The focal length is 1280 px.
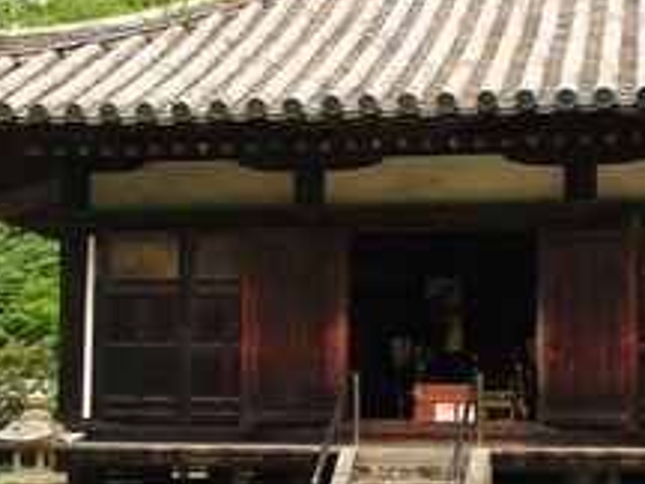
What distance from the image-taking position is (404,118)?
458 inches

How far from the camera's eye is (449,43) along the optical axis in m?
13.7

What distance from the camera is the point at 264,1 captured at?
1614 centimetres

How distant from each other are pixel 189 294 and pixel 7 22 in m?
13.8

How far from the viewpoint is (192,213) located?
13.7 meters

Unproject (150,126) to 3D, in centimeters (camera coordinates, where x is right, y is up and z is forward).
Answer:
(-163, 109, 1243)

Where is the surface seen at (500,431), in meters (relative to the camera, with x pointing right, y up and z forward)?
(1.83, -1.95, 12.99)

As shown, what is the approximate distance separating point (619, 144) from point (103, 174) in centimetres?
557

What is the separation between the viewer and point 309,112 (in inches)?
460

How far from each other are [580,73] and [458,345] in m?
9.02

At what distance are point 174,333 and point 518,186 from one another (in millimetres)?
3930

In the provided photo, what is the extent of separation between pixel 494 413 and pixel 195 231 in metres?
4.79

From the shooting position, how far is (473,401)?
12.4 metres

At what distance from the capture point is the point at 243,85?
512 inches

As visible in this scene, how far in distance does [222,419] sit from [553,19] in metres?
5.64

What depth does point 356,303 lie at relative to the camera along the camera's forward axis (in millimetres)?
20137

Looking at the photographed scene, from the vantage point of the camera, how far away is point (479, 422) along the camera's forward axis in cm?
1248

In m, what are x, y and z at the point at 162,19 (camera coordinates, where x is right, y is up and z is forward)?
(-1.84, 2.58, 15.13)
